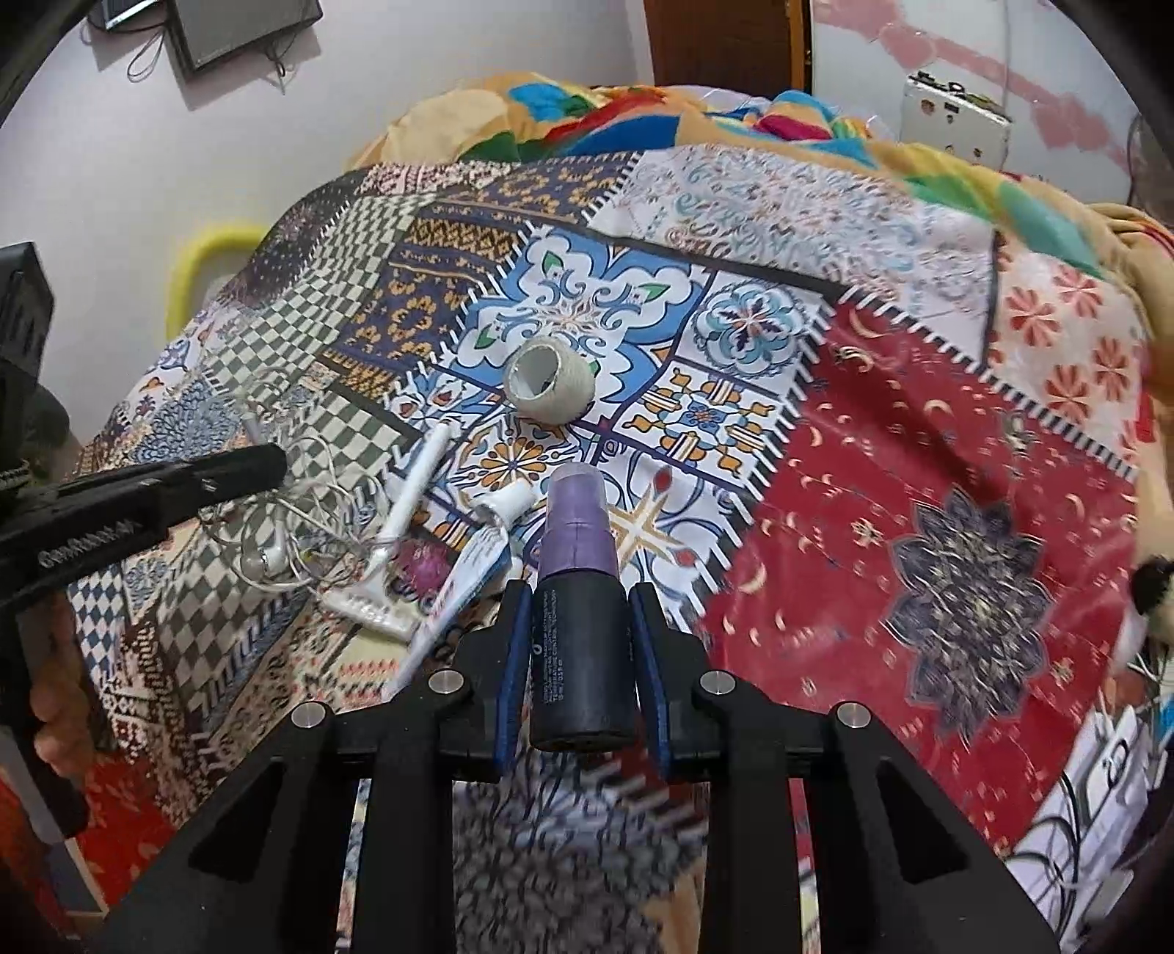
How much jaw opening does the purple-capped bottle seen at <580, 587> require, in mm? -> The purple-capped bottle seen at <580, 587>: about 24 millimeters.
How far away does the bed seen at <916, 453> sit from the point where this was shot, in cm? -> About 16.7 centimeters.
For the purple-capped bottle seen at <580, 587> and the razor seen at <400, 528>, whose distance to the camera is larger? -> I'd go with the razor.
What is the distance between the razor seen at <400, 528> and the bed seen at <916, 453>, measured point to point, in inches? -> Close to 9.6 inches.
